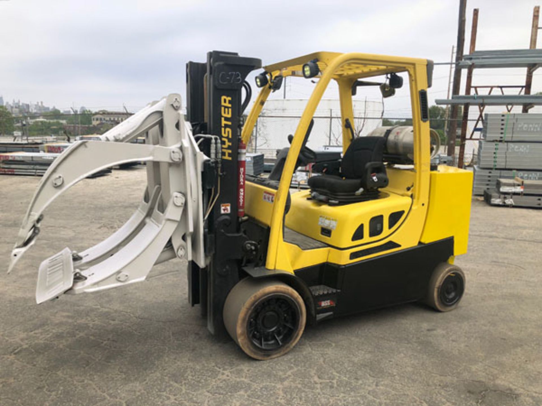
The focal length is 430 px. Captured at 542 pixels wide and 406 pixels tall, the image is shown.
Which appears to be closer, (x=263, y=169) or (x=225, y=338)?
(x=225, y=338)

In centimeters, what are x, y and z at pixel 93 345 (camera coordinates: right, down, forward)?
(-165, 133, 401)

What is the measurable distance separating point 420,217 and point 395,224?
0.34 meters

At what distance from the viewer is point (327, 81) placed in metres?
3.64

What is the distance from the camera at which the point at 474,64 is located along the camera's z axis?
13.4 meters

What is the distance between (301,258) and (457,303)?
219cm

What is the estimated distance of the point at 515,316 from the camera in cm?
482

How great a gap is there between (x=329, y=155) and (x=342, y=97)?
79 cm

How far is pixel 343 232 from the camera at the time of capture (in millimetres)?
4055

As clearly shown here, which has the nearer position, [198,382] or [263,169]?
[198,382]

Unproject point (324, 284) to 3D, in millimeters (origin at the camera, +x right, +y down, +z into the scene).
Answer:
(527, 808, 4242)

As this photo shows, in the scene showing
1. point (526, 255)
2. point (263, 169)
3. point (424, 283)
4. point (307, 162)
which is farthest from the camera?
point (263, 169)

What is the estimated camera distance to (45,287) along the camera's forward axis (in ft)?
11.3

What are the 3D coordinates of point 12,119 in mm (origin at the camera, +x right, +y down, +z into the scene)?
(-15335, -4972, 25562)

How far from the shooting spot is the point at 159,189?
13.2 feet

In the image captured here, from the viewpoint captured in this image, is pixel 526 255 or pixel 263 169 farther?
pixel 263 169

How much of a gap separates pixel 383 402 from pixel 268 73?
10.8 ft

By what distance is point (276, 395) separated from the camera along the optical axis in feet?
10.8

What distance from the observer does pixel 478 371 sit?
12.0 ft

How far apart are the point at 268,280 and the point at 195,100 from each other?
1841mm

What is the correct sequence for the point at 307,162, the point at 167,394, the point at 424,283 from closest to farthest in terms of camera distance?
the point at 167,394, the point at 307,162, the point at 424,283

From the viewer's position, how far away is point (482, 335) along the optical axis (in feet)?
14.2

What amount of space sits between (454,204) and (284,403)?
282 centimetres
